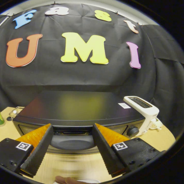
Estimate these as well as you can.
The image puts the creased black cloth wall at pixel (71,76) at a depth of 20.1 in.
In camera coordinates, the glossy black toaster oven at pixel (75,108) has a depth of 7.7 in.
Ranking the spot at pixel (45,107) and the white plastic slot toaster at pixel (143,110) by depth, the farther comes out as the white plastic slot toaster at pixel (143,110).
